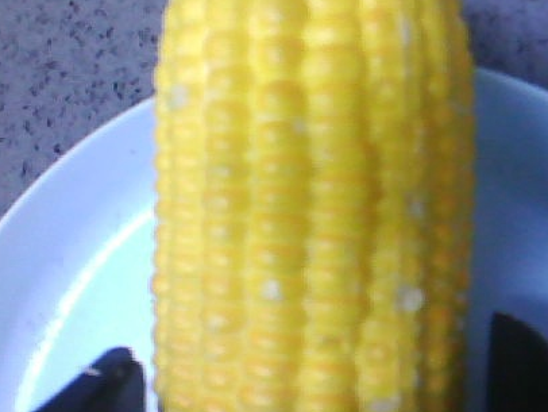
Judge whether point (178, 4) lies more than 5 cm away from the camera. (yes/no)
yes
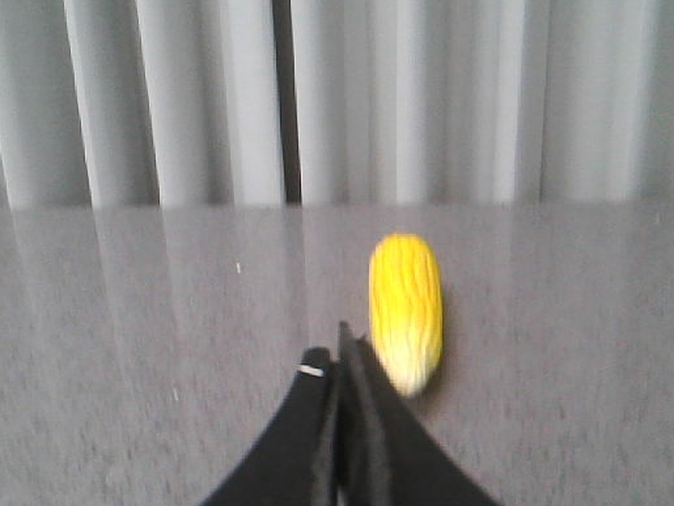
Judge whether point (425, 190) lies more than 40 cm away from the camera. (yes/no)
yes
